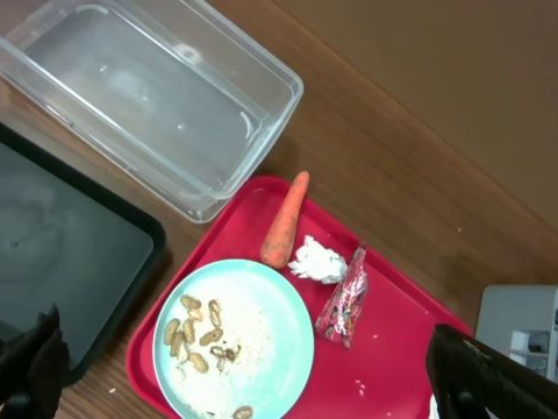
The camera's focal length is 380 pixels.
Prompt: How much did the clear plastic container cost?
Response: Can't tell from the photo

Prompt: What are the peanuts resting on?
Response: A light turquoise plate

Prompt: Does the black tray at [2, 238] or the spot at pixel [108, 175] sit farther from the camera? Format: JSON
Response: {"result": "spot at pixel [108, 175]"}

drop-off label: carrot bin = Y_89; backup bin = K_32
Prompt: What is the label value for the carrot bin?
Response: The carrot bin's label value is Y_89.

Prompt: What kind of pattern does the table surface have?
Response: Wood grain

